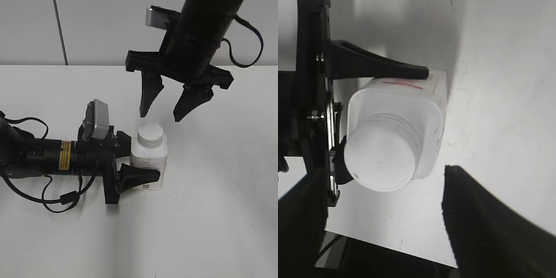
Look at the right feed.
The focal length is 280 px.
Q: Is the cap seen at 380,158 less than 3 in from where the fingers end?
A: Yes.
